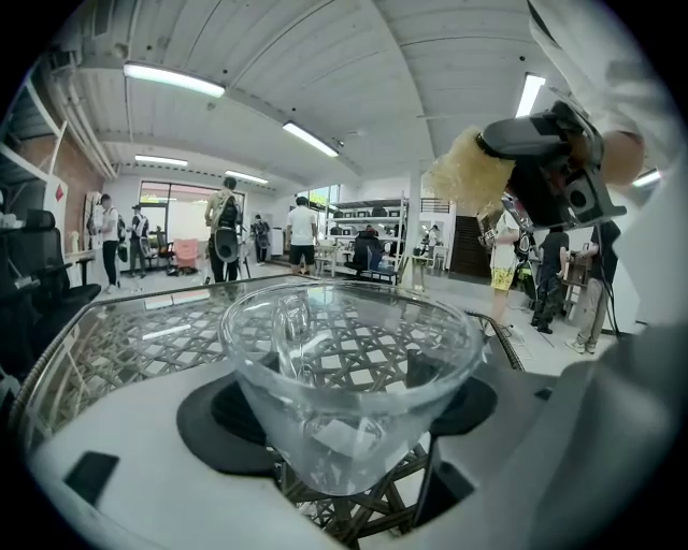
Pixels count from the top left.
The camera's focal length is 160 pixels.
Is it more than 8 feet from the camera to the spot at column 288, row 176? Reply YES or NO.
YES.

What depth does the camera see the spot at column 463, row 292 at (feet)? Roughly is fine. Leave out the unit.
10

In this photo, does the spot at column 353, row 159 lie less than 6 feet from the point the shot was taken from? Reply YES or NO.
NO.

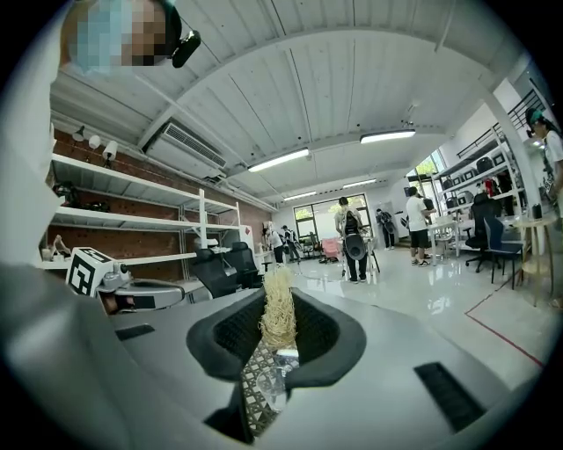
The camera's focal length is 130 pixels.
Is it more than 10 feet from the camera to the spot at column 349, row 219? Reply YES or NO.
NO.

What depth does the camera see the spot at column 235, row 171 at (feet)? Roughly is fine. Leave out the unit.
10

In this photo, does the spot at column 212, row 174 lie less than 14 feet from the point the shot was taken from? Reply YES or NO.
YES.

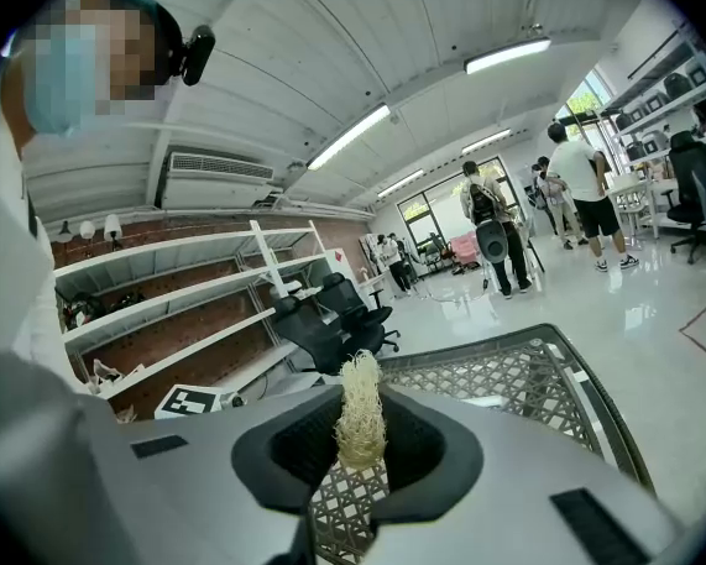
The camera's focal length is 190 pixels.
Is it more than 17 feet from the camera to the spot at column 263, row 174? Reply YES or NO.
NO.

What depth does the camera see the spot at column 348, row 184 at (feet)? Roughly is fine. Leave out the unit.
13

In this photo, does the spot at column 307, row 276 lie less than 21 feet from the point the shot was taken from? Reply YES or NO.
YES.

